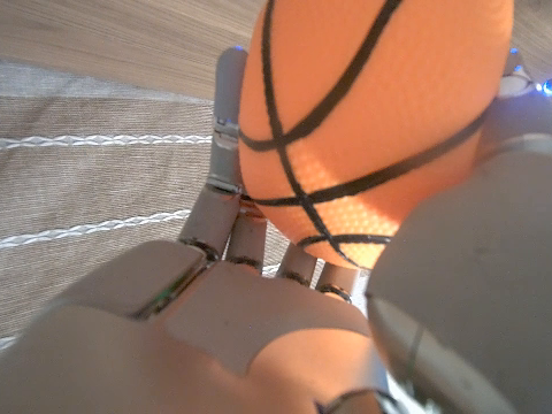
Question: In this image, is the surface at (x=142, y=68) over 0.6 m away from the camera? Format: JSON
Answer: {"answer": false}

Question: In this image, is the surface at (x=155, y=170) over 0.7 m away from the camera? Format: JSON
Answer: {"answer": false}

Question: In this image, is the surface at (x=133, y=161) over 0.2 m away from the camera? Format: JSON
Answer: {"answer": true}

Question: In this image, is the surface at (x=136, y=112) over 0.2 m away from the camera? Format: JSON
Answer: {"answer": true}

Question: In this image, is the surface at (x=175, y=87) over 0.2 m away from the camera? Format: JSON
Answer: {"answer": true}

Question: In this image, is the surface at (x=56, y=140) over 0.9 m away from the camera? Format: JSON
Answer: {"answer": false}

